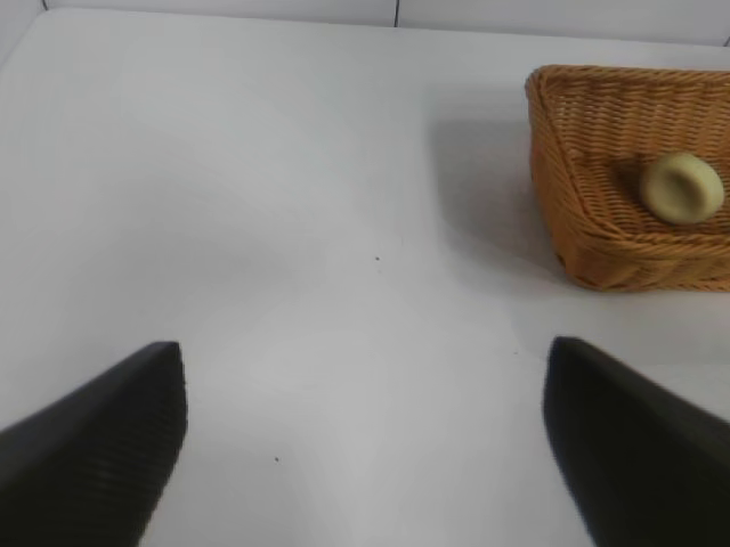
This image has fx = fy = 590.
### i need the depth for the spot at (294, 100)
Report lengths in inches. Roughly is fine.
23 inches.

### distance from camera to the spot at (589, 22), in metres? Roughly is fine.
0.68 metres.

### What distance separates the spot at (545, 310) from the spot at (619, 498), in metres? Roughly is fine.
0.36 metres.

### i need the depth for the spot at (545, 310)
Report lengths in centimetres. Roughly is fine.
44 centimetres.

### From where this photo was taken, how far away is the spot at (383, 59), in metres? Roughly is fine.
0.64 metres.

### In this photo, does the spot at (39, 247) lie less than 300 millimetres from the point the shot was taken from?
Nope.

